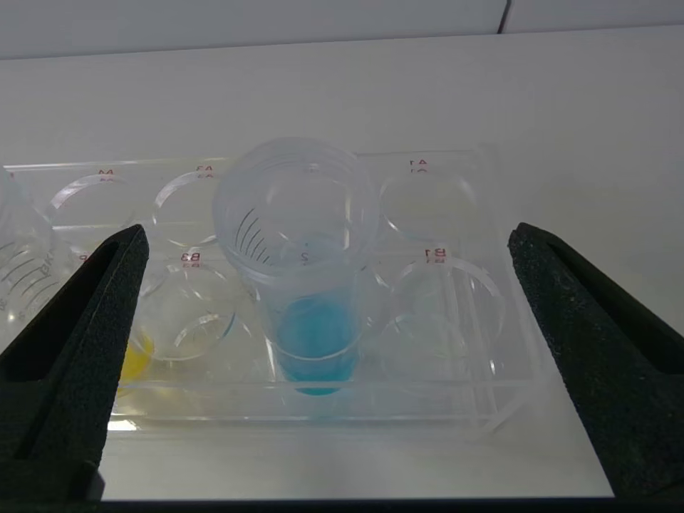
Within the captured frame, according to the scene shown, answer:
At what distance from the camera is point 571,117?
28.8 cm

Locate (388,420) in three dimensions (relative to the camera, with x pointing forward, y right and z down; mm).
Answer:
(189, 18, 67)

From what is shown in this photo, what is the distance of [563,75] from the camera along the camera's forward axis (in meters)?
0.31

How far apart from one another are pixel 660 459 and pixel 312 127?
0.789 feet

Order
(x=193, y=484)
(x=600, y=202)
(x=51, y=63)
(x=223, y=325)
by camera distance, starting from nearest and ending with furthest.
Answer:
(x=193, y=484) < (x=223, y=325) < (x=600, y=202) < (x=51, y=63)

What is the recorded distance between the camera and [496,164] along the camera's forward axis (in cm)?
26.6

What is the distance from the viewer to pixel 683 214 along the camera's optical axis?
0.25 meters

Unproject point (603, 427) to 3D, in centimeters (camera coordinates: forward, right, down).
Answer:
(8.8, 4.7, 3.1)

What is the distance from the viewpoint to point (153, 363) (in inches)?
7.52

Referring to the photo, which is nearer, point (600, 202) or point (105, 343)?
point (105, 343)

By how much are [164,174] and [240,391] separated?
0.449 feet

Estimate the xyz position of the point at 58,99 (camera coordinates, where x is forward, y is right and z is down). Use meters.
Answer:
(0.289, -0.190, -0.106)

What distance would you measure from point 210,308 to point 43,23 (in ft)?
0.81

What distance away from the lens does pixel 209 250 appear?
0.23 meters

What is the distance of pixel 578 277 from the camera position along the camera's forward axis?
0.10 meters

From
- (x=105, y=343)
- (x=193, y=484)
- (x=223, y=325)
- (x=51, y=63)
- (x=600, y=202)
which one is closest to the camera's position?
(x=105, y=343)

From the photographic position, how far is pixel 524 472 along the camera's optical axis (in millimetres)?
182

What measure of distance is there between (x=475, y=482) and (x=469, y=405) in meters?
0.03

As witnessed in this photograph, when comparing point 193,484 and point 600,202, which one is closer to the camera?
point 193,484

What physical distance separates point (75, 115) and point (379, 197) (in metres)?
0.20

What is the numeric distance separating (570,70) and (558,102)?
0.04 metres

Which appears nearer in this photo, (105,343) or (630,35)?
(105,343)

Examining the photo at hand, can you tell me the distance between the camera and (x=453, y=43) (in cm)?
32.7
